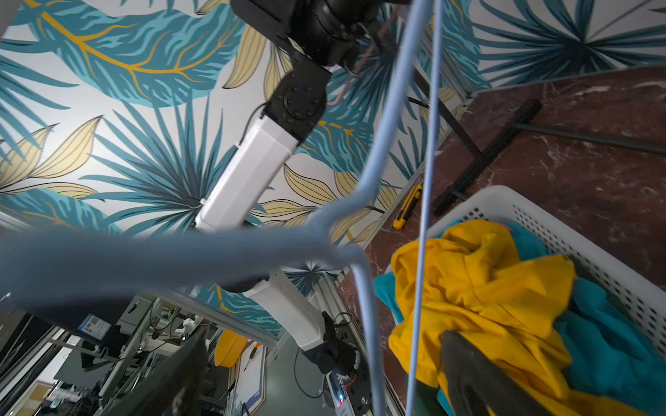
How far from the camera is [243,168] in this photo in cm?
28.9

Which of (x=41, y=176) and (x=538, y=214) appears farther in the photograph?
(x=41, y=176)

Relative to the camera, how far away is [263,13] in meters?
0.23

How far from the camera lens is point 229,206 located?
30.9cm

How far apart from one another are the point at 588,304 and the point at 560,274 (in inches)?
1.90

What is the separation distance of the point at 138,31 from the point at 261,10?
0.51 m

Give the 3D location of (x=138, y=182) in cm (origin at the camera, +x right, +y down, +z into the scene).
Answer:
(-50.6, -6.1, 60.6)

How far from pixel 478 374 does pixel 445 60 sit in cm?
87.0

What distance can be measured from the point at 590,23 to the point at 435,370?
0.64 m

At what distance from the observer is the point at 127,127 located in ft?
1.85

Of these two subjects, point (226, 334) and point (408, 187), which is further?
point (226, 334)

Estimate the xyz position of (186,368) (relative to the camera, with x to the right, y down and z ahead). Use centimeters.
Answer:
(-5.0, 5.1, 8.0)

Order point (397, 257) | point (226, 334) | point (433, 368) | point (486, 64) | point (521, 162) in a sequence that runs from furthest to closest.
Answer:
point (226, 334)
point (486, 64)
point (521, 162)
point (397, 257)
point (433, 368)

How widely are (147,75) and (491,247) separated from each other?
0.76 metres

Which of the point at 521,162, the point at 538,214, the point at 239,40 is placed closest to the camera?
the point at 538,214

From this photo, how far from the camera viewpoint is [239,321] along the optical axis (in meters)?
0.81

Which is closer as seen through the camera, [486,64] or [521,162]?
[521,162]

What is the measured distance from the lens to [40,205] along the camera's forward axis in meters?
0.56

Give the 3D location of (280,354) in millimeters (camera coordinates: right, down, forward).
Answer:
(-178, 454, 803)

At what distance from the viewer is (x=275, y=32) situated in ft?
0.78

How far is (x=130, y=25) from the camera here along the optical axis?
0.51 metres

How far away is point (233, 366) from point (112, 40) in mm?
1075

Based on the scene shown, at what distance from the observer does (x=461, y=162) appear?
65.0 centimetres
